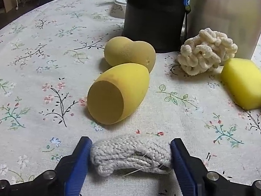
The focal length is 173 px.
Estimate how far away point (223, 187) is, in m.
0.06
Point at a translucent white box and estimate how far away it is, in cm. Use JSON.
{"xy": [227, 12], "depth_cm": 16.3}
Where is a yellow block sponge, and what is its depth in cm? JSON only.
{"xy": [246, 83], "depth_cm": 15.5}
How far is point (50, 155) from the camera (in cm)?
11.4
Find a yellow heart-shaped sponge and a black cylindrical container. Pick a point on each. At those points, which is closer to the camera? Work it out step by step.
Yellow heart-shaped sponge: at (129, 55), depth ≈ 15.7 cm
Black cylindrical container: at (157, 6), depth ≈ 18.0 cm
Comparison: 15.7 < 18.0
Closer: yellow heart-shaped sponge
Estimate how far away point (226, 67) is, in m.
0.18
